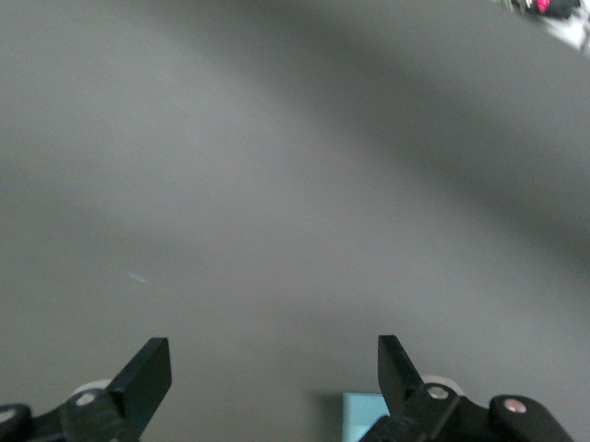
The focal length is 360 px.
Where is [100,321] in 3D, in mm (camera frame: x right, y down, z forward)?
(-220, 108, 395)

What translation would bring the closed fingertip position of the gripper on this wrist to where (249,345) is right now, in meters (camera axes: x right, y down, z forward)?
(-0.044, 0.073, 0.233)

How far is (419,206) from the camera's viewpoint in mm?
389

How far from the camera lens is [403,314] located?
39.6 centimetres

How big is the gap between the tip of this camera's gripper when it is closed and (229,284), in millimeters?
238

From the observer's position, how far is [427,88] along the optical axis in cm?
38.2

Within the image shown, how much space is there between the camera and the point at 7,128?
0.379m

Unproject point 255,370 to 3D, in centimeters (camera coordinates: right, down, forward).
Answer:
(-4.7, 16.4, 40.0)

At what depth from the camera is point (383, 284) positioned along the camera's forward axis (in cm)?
39.4

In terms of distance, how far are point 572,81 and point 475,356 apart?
32.0 centimetres

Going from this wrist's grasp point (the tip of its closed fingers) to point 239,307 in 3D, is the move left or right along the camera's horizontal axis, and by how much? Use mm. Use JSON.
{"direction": "left", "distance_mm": 54}

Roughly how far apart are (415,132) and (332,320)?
22.5 centimetres

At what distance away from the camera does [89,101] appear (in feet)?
1.242

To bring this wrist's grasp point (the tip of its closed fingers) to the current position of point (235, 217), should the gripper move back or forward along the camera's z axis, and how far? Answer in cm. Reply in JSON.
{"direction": "forward", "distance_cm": 22.4}

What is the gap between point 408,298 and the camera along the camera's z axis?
396 millimetres

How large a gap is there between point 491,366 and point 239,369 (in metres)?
0.285

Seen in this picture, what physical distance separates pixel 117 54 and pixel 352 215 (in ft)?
0.995

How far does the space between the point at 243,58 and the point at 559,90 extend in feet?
1.123

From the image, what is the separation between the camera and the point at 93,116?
379 millimetres

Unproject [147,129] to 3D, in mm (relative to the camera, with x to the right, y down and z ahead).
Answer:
(-162, -103, 381)

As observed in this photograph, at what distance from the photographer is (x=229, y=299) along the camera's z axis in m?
0.394

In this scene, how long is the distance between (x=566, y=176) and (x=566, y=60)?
0.125m
